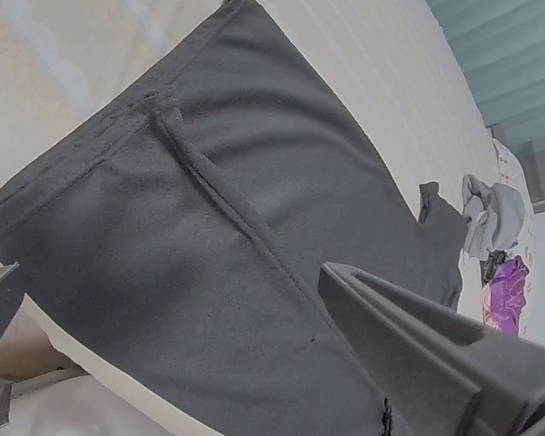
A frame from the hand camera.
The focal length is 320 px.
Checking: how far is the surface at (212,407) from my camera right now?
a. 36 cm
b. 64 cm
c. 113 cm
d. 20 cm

d

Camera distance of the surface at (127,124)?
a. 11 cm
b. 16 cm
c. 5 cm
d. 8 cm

b

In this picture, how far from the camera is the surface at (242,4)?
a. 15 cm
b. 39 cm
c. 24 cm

c

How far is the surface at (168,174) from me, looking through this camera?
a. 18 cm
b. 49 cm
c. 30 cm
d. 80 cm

a

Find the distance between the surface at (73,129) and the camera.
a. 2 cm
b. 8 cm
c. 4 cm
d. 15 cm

d

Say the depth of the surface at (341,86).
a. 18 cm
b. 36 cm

b

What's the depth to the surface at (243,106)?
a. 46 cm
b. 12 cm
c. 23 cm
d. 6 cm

c

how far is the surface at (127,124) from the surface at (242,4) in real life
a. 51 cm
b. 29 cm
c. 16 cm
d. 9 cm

c

